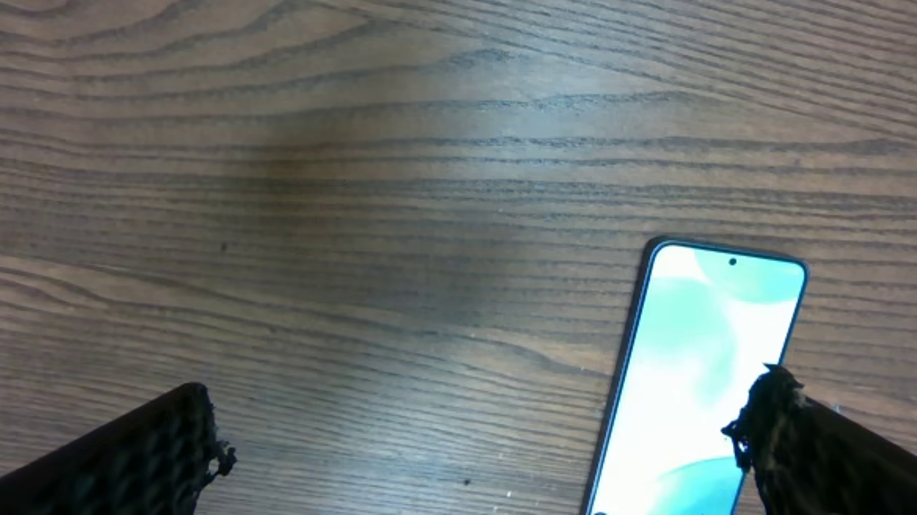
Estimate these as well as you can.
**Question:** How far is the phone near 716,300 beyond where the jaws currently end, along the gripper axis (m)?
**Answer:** 0.12 meters

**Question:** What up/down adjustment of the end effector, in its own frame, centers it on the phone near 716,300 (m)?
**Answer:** 0.06 meters down

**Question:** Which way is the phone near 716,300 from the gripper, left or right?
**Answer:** right

